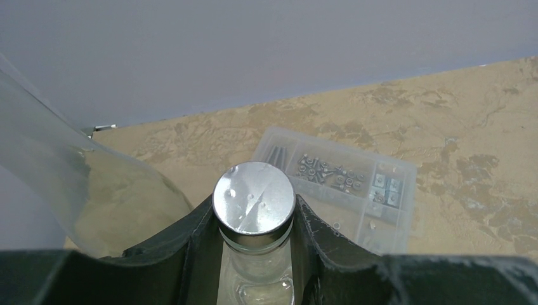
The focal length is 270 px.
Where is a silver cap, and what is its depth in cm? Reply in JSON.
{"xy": [252, 193], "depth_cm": 10.8}
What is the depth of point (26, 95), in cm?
12.8
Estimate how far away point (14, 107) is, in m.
0.12
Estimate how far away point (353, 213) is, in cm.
31.2
